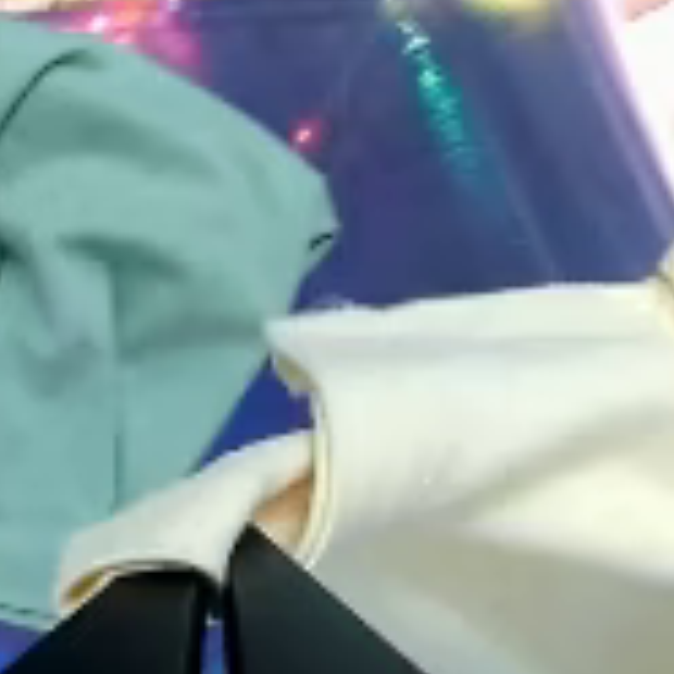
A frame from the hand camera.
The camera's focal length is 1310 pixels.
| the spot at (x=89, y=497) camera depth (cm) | 51.3 |
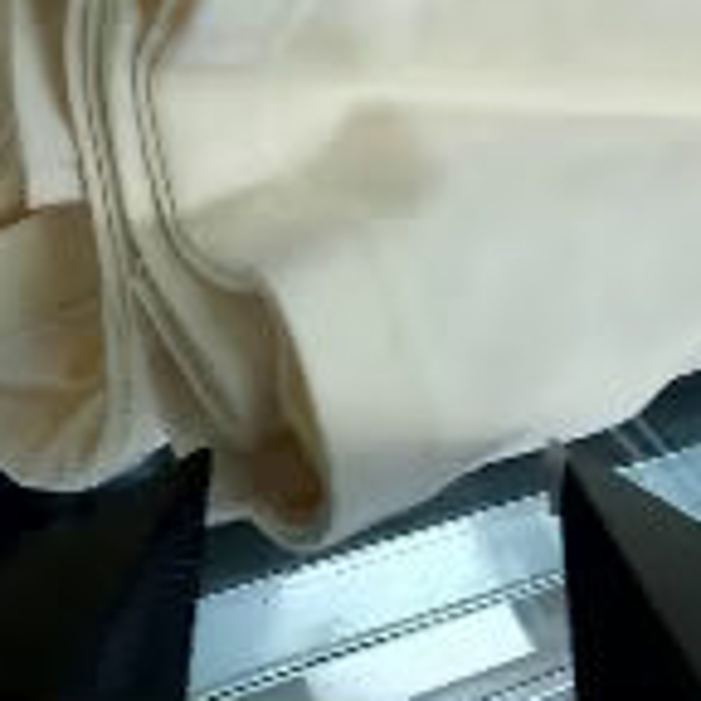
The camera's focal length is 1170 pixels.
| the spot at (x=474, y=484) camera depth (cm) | 33.5 |
